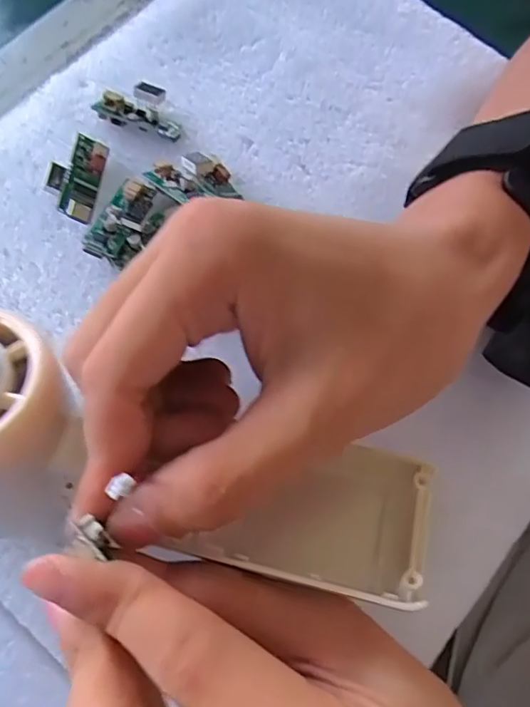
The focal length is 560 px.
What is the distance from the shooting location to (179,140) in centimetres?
25.0

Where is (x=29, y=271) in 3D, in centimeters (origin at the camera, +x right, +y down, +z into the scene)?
(-9.5, -3.3, 22.7)

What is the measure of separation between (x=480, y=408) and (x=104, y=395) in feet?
0.551

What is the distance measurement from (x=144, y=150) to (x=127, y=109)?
2.1cm

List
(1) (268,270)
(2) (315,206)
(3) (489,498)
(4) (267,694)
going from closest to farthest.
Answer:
1. (4) (267,694)
2. (1) (268,270)
3. (3) (489,498)
4. (2) (315,206)

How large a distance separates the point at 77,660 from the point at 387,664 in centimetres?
7.7

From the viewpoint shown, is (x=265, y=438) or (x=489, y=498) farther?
(x=489, y=498)

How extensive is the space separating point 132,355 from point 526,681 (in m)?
0.326

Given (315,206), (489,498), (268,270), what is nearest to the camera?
(268,270)

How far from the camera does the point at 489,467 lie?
0.226 meters

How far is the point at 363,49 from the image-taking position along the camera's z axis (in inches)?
11.05

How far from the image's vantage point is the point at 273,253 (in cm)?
13.4

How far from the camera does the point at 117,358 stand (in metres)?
0.132

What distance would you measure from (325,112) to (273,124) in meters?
0.027

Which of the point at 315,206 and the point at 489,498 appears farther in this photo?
the point at 315,206

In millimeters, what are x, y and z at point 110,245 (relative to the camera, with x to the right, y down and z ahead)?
(-61, -43, 222)

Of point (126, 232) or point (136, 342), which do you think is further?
point (126, 232)

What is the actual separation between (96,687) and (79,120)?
0.226 m

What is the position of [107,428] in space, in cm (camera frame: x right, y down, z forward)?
(-3.8, 1.8, 13.3)

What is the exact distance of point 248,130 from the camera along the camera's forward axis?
0.846 ft

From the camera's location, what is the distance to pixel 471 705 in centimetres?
32.1

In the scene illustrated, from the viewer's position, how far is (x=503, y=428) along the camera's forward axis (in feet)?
0.766

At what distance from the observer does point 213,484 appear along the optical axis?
0.429 ft
